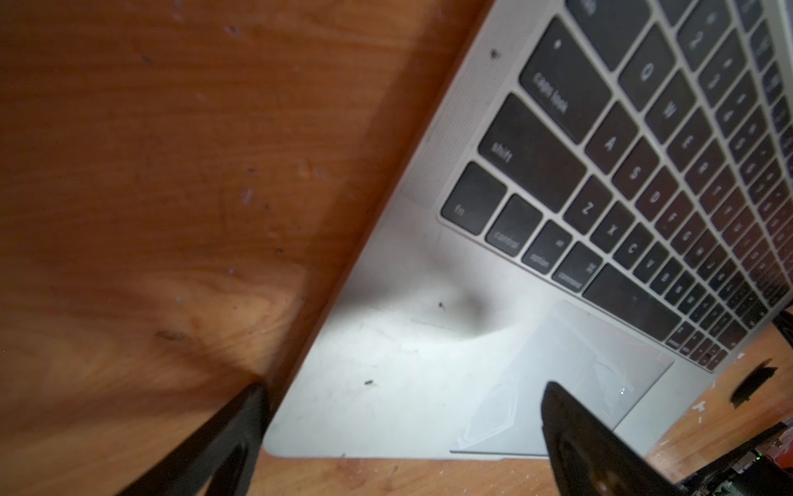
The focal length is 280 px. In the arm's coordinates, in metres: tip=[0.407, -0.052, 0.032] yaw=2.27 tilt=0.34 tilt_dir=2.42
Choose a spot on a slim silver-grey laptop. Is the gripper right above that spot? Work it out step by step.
Slim silver-grey laptop: at (576, 252)
Going straight down, the gripper lands at: (395, 380)
Offset right in the picture ≈ 0.071 m
Offset up in the picture ≈ 0.038 m
Picture right, in the arm's axes = (cos(yaw), sin(yaw)) = (cos(2.27), sin(2.27)) = (-0.644, 0.765)
Picture up, in the arm's axes = (-sin(yaw), cos(yaw)) = (-0.765, -0.644)
Move = offset right * picture right + offset up * picture up = 0.071 * (-0.644, 0.765) + 0.038 * (-0.765, -0.644) = (-0.075, 0.030) m
New position = tip + move = (0.407, -0.052) + (-0.075, 0.030) = (0.332, -0.022) m
Distance to move = sqrt((-0.075)^2 + 0.030^2) = 0.081 m
Lined up (within 0.02 m)? 0.081 >= 0.02, so no
